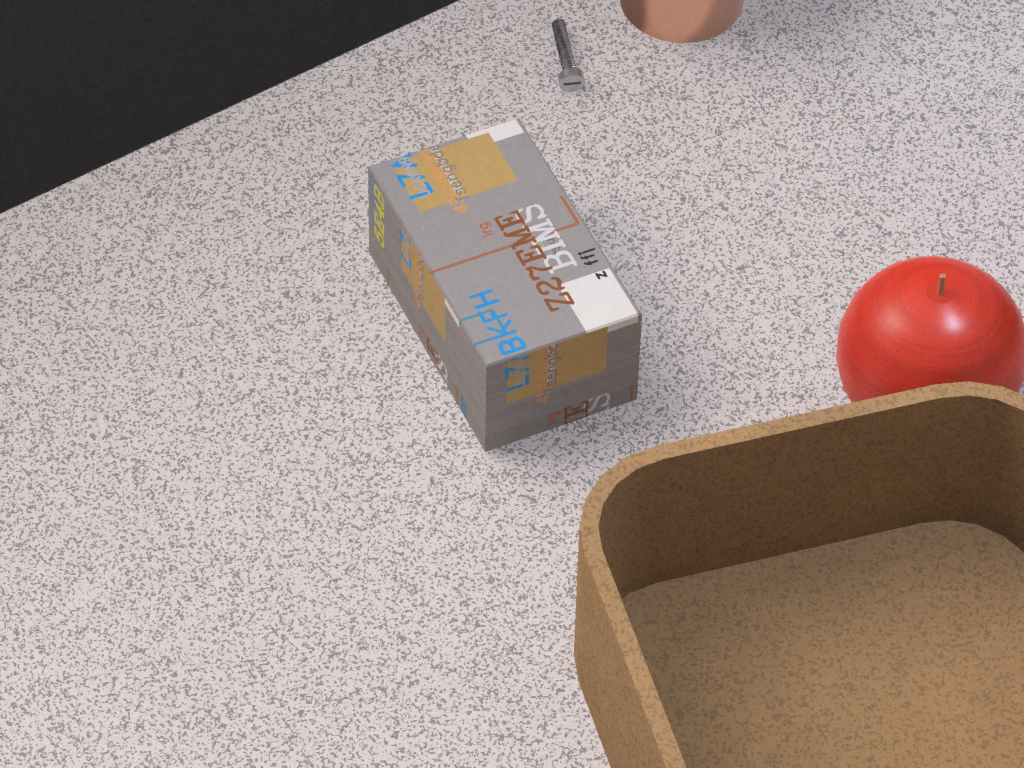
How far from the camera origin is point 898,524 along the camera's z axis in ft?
5.452

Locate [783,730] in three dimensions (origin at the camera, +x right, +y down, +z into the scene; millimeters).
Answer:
(103, 132, 1600)

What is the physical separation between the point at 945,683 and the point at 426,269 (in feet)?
0.871

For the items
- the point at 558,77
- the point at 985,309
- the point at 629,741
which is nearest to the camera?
the point at 629,741

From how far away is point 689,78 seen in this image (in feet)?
5.986

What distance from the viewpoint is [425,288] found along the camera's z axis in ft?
5.555

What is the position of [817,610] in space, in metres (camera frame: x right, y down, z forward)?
(0.119, 0.088, 1.637)

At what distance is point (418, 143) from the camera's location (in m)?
1.798

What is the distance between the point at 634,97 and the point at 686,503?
26.7 centimetres

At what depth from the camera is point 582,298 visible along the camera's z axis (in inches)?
65.78

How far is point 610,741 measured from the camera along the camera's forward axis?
1582mm

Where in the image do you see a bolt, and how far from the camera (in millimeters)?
[568,72], 1810 millimeters

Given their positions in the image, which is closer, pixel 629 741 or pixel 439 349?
pixel 629 741

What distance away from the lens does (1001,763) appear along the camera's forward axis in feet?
5.224

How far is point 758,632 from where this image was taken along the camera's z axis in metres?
1.630

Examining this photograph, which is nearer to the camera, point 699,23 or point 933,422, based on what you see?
point 933,422

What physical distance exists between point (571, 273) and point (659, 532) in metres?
0.122

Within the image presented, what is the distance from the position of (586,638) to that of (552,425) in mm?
136
